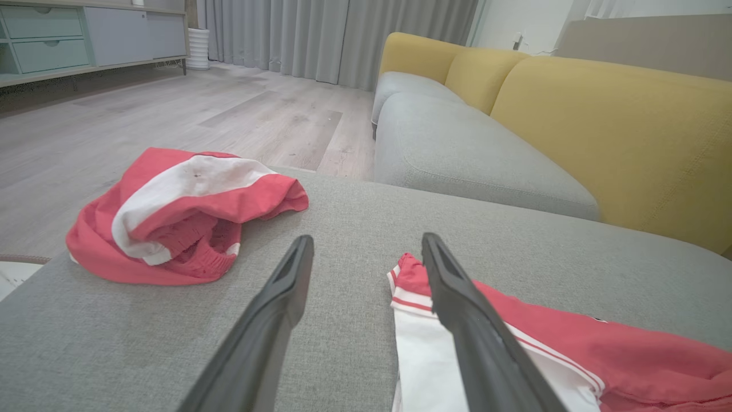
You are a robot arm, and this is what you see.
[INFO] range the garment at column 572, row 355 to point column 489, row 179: 53.8 centimeters
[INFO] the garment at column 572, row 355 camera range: 20.3 centimeters
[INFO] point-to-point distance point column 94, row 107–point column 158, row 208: 201.1 centimeters
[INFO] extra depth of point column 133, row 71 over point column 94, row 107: 82.2 centimeters
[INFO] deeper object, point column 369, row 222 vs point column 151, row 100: point column 151, row 100
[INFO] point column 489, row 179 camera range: 68.1 centimeters
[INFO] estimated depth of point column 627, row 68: 83.3 centimeters
